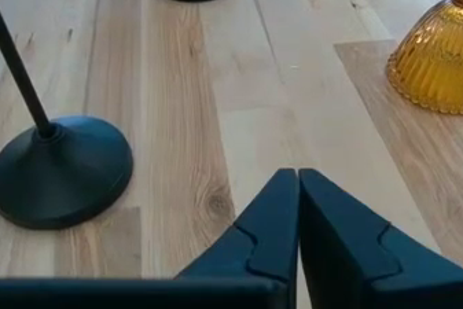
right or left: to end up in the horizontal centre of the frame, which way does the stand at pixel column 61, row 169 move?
right
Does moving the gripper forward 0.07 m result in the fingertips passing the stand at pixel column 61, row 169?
no
